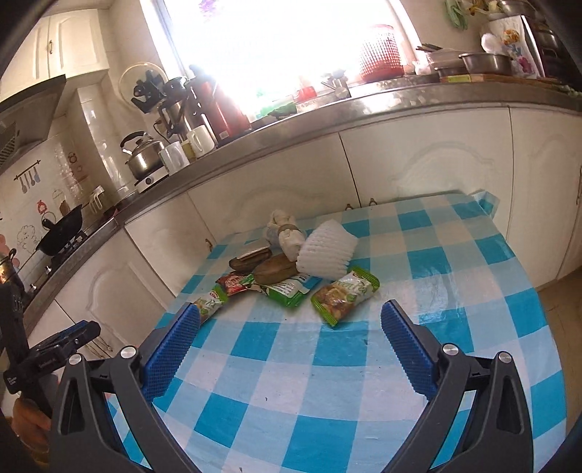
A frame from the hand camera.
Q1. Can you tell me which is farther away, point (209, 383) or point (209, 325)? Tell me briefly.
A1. Point (209, 325), it's more distant.

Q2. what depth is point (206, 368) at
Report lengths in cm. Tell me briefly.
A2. It's about 24.2 cm away.

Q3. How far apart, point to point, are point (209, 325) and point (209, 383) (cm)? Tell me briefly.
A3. About 10.6 cm.

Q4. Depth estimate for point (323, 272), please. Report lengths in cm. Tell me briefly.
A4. The depth is 28.5 cm.

